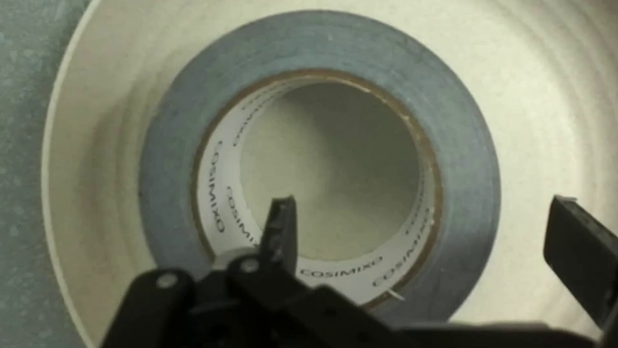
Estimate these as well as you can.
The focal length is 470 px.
**Question:** Is point 241,149 more in the foreground than point 520,337?
**Answer:** No.

**Question:** Find which of point 562,209 and point 138,303 lies farther from the camera.
**Answer:** Of the two, point 562,209 and point 138,303, the farther is point 562,209.

**Question:** Depth ordering question: point 2,180 in front of point 184,85 relative to the camera?
**Answer:** No.

**Question:** What's the depth of point 236,230 in this frame?
**Answer:** Point 236,230 has a depth from the camera of 19.3 cm.

